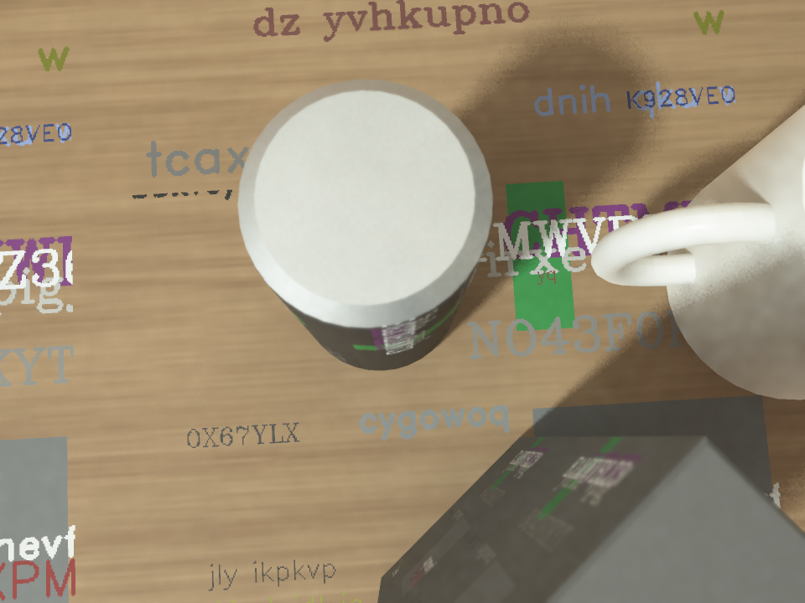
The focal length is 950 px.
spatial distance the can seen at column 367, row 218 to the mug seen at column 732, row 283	12.4 centimetres.
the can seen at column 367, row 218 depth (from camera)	19.2 centimetres.
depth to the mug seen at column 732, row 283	26.6 centimetres.
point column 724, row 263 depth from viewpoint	26.8 centimetres.
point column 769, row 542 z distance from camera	12.1 centimetres.
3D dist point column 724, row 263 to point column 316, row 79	15.5 centimetres.
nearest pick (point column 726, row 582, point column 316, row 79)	Point column 726, row 582.
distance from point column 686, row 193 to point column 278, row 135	18.4 centimetres.
